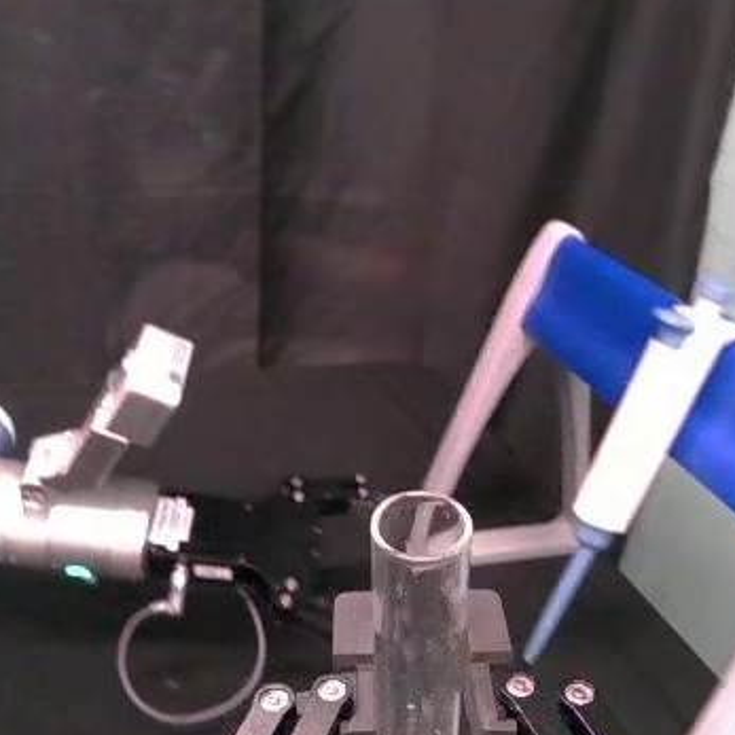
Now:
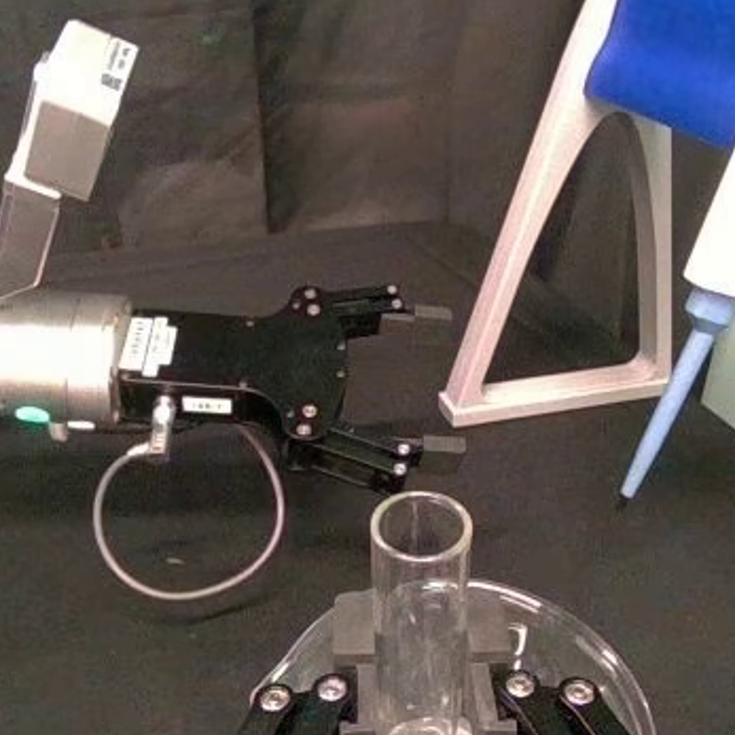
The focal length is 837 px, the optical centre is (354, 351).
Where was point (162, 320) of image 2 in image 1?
[182, 501]
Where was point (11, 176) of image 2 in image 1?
[95, 425]
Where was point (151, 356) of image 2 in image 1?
[173, 532]
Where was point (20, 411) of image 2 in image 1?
[69, 569]
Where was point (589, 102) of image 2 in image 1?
[526, 336]
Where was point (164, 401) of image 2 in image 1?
[180, 568]
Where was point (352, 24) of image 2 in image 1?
[346, 199]
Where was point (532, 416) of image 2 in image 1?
[470, 565]
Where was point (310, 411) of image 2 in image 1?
[291, 585]
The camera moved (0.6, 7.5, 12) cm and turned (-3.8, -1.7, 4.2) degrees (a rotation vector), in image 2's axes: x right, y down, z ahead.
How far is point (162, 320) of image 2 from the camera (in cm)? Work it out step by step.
In image 1: (182, 501)
Lens distortion: small
Without the rotation = (182, 501) rotated by (3.8, 1.7, -4.2) degrees = (219, 455)
Parallax in y = 455 - 320 = 135 px
Pixels from centre = 455 - 351 = 104 px
Depth = (focal length * move down - pixels from centre * move ahead) / parallax = (837 * 7.5 - 104 * 12) / 135 = (6277.5 - 1248) / 135 = 5029.5 / 135 = 37.3 cm
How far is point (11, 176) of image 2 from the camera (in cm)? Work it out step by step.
In image 1: (95, 425)
Lens distortion: small
Without the rotation = (95, 425) rotated by (3.8, 1.7, -4.2) degrees = (127, 387)
Parallax in y = 387 - 176 = 211 px
Pixels from centre = 387 - 351 = 36 px
Depth = (focal length * move down - pixels from centre * move ahead) / parallax = (837 * 7.5 - 36 * 12) / 211 = (6277.5 - 432) / 211 = 5845.5 / 211 = 27.7 cm
